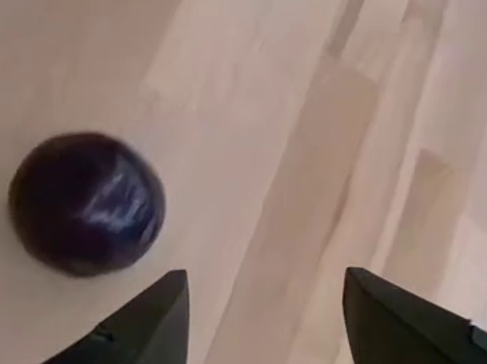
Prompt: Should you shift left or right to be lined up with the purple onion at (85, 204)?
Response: Left.

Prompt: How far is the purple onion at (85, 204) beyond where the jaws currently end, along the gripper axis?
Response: 7.8 cm.

